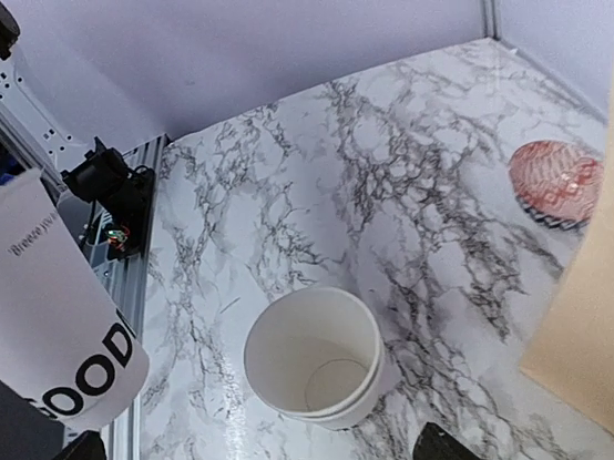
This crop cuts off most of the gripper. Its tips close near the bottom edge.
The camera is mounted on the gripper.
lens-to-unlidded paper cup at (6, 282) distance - 125 mm
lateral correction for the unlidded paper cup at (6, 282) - left
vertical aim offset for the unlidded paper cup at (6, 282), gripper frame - 26 mm up
